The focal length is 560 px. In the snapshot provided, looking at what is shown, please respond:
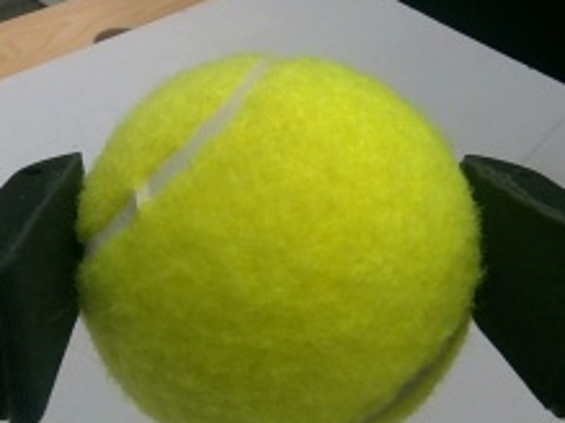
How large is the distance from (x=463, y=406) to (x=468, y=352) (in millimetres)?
33

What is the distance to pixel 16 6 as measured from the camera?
5.966ft

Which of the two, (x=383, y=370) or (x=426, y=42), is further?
(x=426, y=42)

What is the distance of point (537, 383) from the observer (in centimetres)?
9.0

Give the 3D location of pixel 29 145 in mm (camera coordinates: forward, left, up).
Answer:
(341, 158, 41)

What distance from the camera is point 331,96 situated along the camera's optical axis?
8.8 cm

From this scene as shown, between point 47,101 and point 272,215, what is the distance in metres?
0.346

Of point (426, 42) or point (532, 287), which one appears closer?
point (532, 287)

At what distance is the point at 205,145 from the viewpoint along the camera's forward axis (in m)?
0.082

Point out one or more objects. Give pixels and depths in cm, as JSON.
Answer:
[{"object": "yellow tennis ball", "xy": [279, 254], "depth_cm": 7.8}]

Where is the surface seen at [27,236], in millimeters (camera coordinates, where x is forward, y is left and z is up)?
(78, 37, -3)

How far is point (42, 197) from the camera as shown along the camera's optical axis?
0.087 meters

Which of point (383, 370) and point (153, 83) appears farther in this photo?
point (153, 83)

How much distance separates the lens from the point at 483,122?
1.511ft

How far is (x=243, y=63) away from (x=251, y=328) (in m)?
0.042

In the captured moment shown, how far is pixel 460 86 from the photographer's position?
19.50 inches

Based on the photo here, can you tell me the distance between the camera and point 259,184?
0.260 ft

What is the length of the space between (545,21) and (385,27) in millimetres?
413
